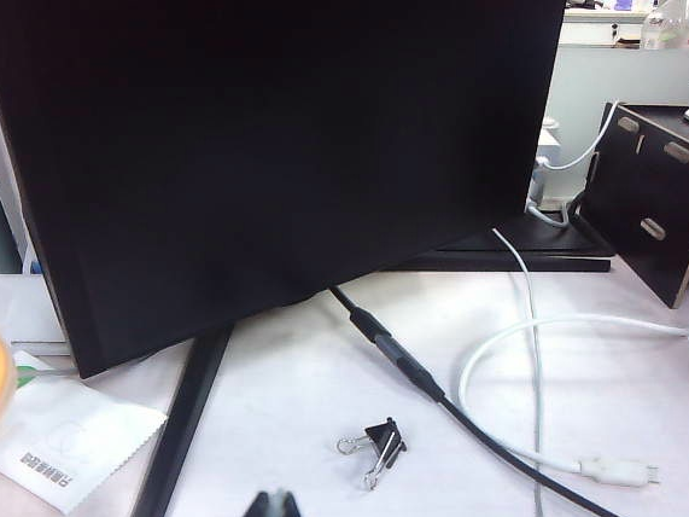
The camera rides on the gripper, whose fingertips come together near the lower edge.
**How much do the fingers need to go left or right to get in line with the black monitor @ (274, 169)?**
Left: 1.0 inches

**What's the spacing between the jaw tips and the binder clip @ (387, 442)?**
About 8.2 inches

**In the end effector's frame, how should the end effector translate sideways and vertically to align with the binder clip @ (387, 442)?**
Right: 1.5 inches, down: 5.3 inches

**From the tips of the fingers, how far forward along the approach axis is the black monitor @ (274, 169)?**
About 9.2 inches

